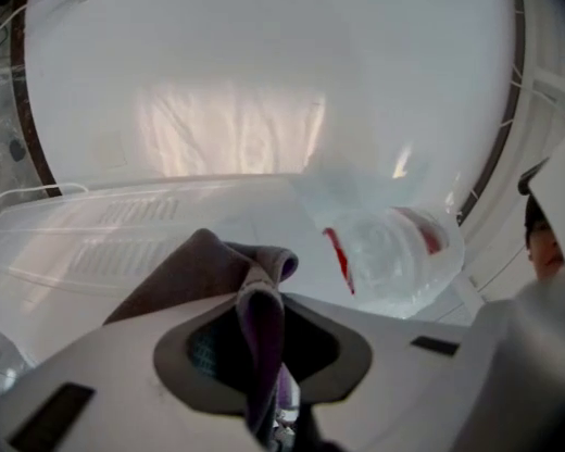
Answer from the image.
Operator: what depth is point (271,89) at
In centimetres, please. A rough figure will do. Answer in JSON.
Robot: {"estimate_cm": 32}
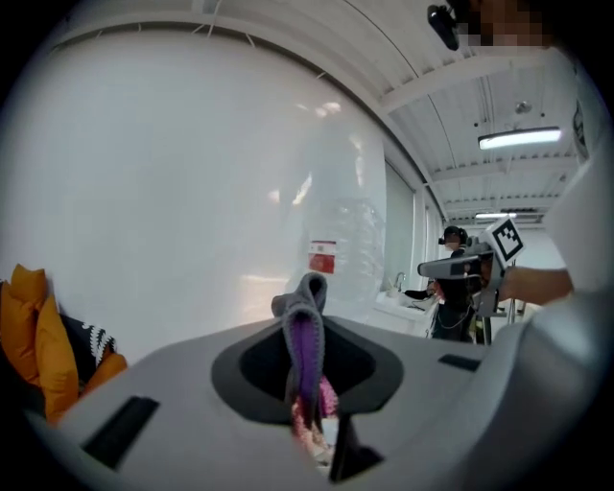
Operator: what depth is point (308,136) at
In centimetres, please. A rough figure will do. Answer in JSON.
Robot: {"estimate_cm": 84}
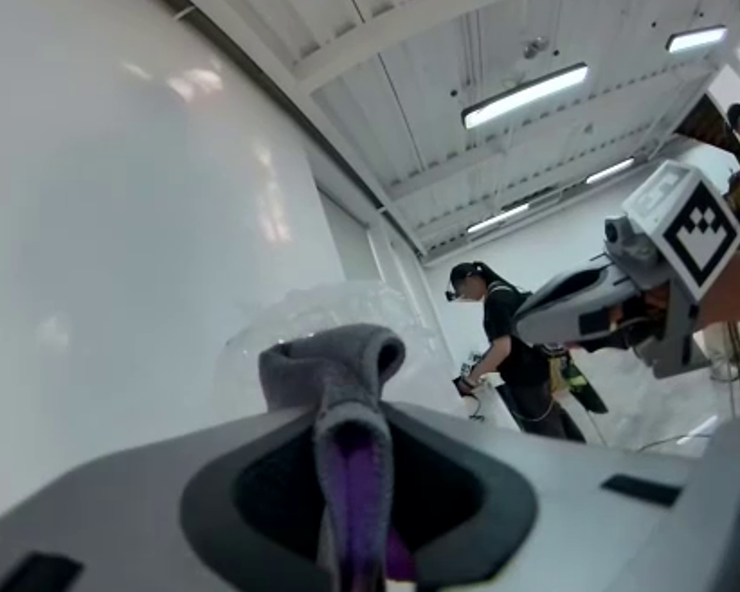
Operator: what depth is point (535,272) at
In centimetres, please. A rough figure will do. Answer in JSON.
Robot: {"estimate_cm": 452}
